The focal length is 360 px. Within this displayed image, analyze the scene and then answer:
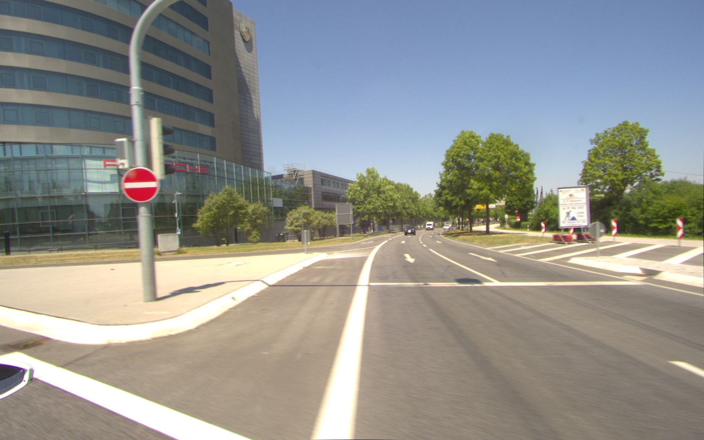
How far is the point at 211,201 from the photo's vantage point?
112 ft

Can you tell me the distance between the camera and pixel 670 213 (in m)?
32.9

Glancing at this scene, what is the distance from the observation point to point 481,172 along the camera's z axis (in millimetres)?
44209

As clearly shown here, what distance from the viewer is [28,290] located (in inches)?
320

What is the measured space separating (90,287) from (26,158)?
105ft

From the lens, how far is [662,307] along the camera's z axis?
6550 mm

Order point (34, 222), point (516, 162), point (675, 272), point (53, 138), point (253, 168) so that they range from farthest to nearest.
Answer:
point (253, 168)
point (516, 162)
point (53, 138)
point (34, 222)
point (675, 272)

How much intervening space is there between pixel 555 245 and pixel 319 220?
41.7 metres

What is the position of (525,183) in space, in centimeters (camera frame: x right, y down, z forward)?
(2223, -541, 4634)

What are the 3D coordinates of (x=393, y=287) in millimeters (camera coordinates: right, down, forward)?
(1050, 1480, 9108)

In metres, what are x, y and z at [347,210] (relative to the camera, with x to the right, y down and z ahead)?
(-0.59, -2.04, 46.84)

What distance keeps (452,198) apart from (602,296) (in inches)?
2115

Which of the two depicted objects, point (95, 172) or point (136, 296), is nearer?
point (136, 296)

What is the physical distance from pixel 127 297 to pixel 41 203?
33882mm

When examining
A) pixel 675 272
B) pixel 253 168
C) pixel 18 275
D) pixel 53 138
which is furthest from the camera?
pixel 253 168

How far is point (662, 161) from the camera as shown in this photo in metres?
39.2

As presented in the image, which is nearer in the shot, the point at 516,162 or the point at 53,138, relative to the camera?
the point at 53,138

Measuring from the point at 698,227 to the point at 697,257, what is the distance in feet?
73.3

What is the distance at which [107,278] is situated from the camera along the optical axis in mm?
9984

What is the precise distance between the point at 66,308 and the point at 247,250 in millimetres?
19688

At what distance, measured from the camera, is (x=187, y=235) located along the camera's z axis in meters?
38.1

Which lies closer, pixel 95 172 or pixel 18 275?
pixel 18 275

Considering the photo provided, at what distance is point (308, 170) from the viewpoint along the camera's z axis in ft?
256
